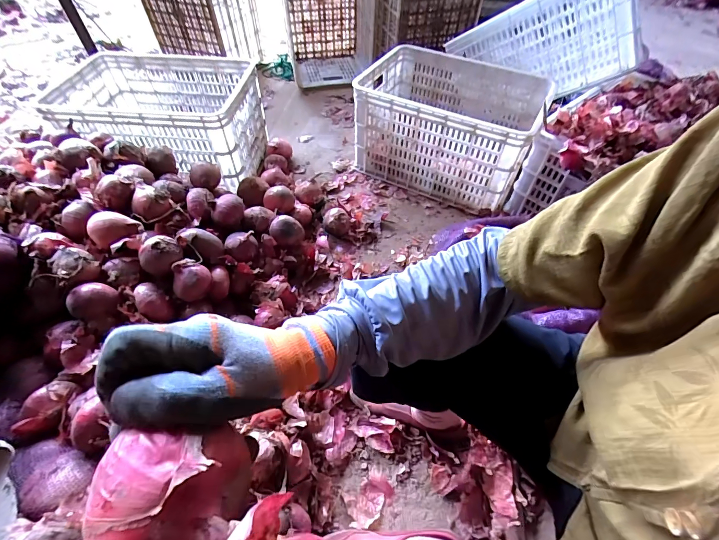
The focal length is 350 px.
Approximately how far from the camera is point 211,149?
99.8 centimetres

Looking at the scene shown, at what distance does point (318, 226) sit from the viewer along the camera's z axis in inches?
41.48

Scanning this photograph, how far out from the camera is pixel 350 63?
68.27 inches

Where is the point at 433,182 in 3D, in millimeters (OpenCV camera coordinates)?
(238, -280, 1108)

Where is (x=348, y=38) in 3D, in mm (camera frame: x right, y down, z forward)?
(-58, -1187, 1775)

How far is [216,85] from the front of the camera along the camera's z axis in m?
1.221

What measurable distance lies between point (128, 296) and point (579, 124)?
1.071 meters

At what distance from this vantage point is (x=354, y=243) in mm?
1014

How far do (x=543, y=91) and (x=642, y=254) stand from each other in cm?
113.7

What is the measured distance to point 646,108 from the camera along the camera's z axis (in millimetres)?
899

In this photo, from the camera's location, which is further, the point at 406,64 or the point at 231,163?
the point at 406,64

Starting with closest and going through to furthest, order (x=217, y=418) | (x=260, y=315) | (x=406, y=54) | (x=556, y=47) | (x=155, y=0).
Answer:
(x=217, y=418) < (x=260, y=315) < (x=556, y=47) < (x=406, y=54) < (x=155, y=0)

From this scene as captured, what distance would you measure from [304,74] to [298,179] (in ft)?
3.032

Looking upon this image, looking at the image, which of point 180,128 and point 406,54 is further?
point 406,54

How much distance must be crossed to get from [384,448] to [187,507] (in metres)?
0.560

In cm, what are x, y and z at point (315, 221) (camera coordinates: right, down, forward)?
(-13.3, -14.8, 104.7)

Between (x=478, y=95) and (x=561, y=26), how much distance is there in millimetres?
272

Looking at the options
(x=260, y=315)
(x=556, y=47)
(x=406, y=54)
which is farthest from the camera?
(x=406, y=54)

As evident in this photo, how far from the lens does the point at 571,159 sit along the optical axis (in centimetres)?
81.7

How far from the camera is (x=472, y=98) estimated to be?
1.165 metres

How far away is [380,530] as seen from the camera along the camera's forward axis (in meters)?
0.601

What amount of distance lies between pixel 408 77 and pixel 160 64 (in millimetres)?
851

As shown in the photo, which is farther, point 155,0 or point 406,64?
point 155,0
